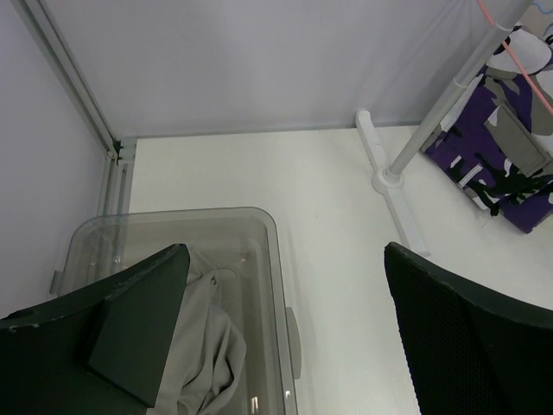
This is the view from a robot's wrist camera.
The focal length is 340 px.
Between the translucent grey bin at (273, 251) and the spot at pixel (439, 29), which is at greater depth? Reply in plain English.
Looks like the spot at pixel (439, 29).
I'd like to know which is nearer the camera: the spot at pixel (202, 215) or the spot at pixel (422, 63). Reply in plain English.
The spot at pixel (202, 215), by the look of it.
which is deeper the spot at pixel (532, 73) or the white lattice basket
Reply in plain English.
I can't tell, because I don't see any white lattice basket.
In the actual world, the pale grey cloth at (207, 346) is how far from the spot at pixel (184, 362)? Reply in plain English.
About 3.4 centimeters, straight-line.
